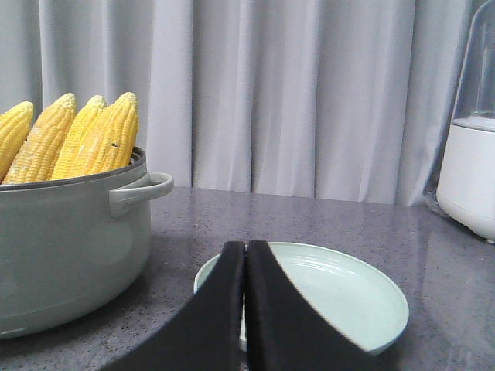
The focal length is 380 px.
If this photo were placed immediately to the left of another photo, would the plate at 351,294 be closer to the join than to this photo's outer edge? yes
Is there more horizontal room between the plate at 351,294 and the right edge of the photo than between it and the left edge? no
Would you need to add to the corn at 33,164's x-coordinate to reach the centre's x? yes
